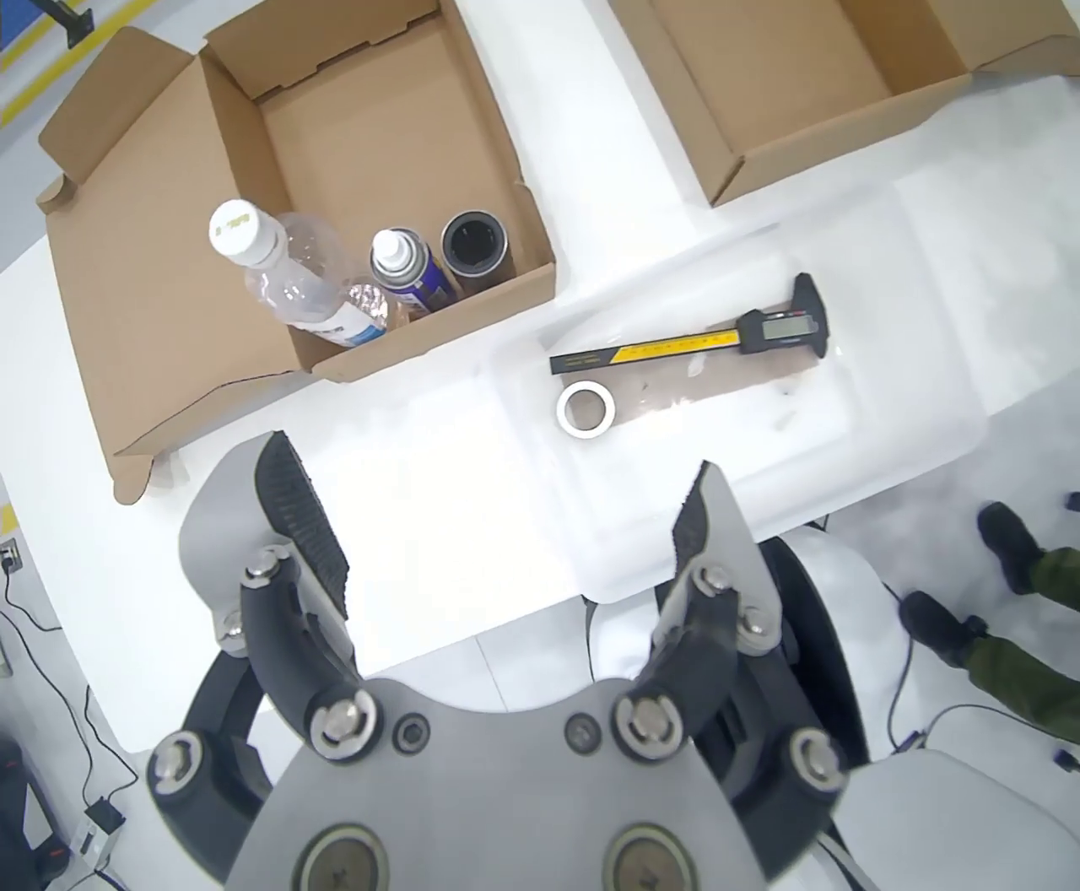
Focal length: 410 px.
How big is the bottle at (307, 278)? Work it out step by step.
Actual span: about 12.5 cm
Edges: (236, 199), (365, 342)
Span in pixels = sqrt((365 - 236)^2 + (342 - 199)^2) = 193 px
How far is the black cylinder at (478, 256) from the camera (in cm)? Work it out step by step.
Actual span: about 5.6 cm
Edges: (462, 214), (491, 287)
Span in pixels = sqrt((491 - 462)^2 + (287 - 214)^2) = 79 px
Distance = focal length * actual span / span in pixels = 410 * 5.6 / 79 = 29.1 cm
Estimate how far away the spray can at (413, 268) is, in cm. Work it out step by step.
Actual span: about 4.0 cm
Edges: (384, 286), (433, 257)
Span in pixels = sqrt((433 - 384)^2 + (286 - 257)^2) = 57 px
Distance = focal length * actual span / span in pixels = 410 * 4.0 / 57 = 28.8 cm
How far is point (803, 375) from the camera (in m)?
0.343
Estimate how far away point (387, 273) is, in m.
0.275
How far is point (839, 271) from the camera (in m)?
0.337
